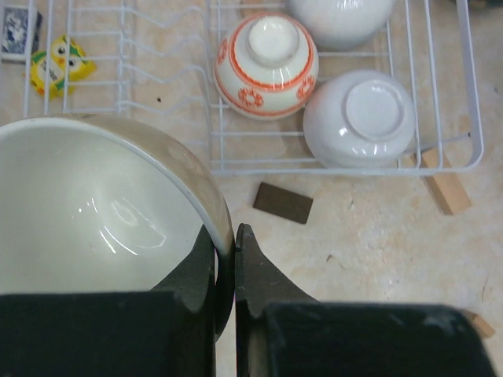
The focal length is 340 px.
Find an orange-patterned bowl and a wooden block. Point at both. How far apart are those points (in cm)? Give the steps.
Orange-patterned bowl: at (266, 64), depth ≈ 31.2 cm
Wooden block: at (280, 202), depth ≈ 36.7 cm
Gap in the image plane ≈ 13.0 cm
Depth gap = 36.7 - 31.2 = 5.5 cm
Straight-line distance = √(gap in the image plane² + depth gap²) = √(13.0² + 5.5²) = 14.1 cm
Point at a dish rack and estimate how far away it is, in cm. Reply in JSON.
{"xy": [148, 39], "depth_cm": 40.3}
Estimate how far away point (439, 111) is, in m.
0.39
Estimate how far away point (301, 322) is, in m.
0.03
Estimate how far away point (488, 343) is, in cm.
36.3
